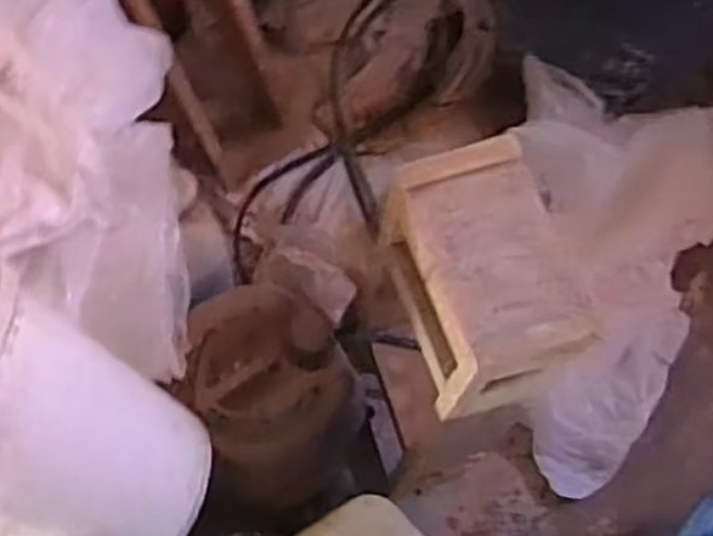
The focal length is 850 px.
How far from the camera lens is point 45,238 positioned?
3.610ft

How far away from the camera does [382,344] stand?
1303 mm

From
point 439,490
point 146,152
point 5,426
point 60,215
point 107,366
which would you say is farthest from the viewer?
point 439,490

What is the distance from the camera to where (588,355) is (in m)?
1.567

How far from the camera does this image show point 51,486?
831 mm

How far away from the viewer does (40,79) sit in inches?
44.02

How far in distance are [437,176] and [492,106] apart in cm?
79.2

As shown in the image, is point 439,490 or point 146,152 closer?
point 146,152

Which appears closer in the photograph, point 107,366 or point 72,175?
point 107,366

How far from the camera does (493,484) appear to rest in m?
1.493

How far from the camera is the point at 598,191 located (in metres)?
1.520

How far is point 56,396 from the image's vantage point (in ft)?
2.730

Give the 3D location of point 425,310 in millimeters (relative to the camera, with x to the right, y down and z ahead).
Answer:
(77, 53, 995)

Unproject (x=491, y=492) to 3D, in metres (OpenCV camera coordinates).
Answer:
(0.237, 0.399, 1.491)

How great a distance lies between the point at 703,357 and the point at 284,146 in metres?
0.844

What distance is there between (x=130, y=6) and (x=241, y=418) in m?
0.673

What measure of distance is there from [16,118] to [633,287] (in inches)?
43.66

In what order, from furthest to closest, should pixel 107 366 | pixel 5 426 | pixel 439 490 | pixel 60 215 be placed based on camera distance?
pixel 439 490
pixel 60 215
pixel 107 366
pixel 5 426

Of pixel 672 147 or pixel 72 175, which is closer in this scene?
pixel 72 175

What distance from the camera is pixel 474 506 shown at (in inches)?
57.68

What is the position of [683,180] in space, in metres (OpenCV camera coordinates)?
(0.553, -0.137, 1.574)

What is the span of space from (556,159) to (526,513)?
604 mm

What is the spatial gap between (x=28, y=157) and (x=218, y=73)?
26.00 inches
